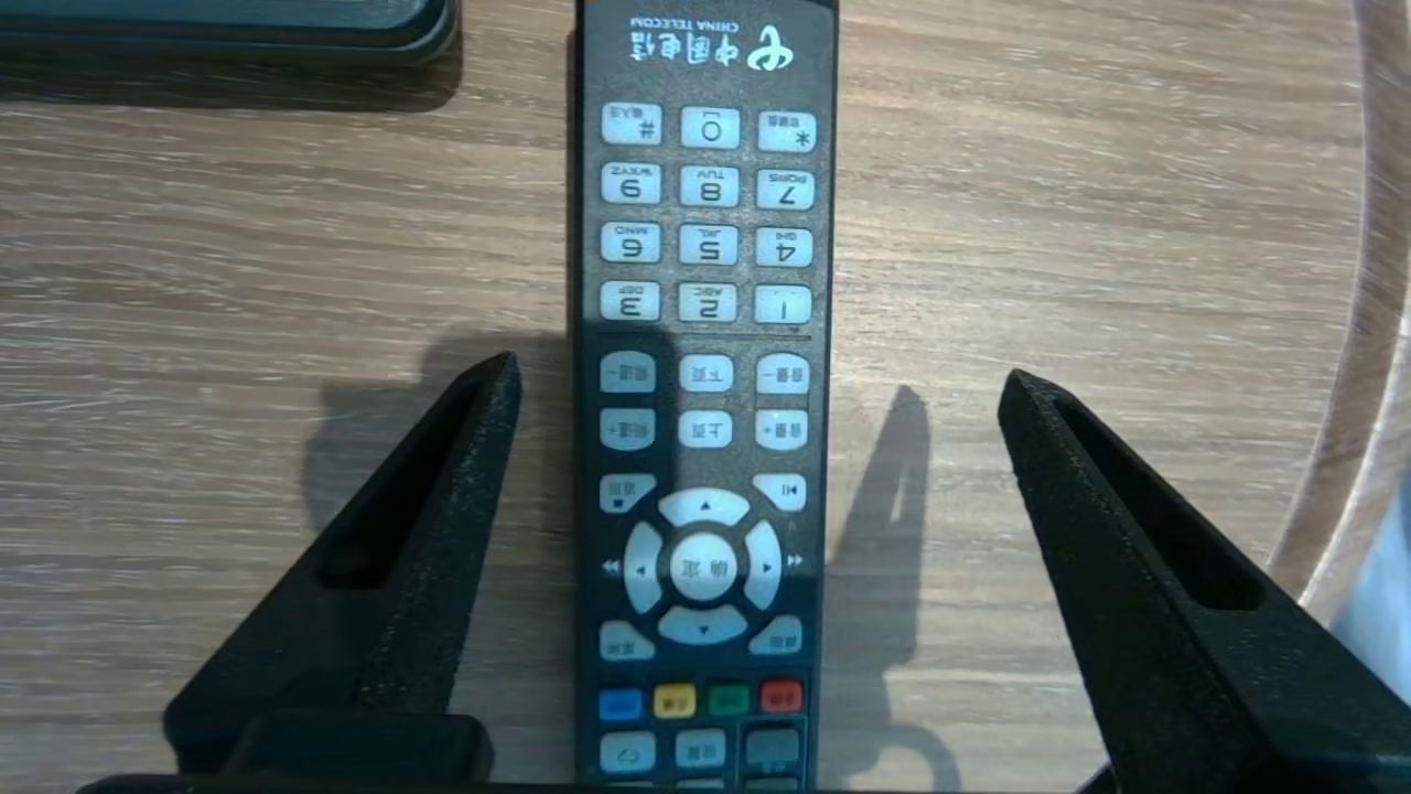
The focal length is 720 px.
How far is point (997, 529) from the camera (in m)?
0.179
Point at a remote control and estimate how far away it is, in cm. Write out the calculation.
Location: (703, 277)
Endpoints: (573, 391), (828, 395)
Apparent size = √((828 − 573)² + (395 − 391)²) = 255 px
True size ≈ 4.8 cm
Depth = focal length × true size ÷ apparent size = 720 × 4.8 ÷ 255 = 13.6 cm
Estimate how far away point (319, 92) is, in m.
0.145
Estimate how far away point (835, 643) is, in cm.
17.2
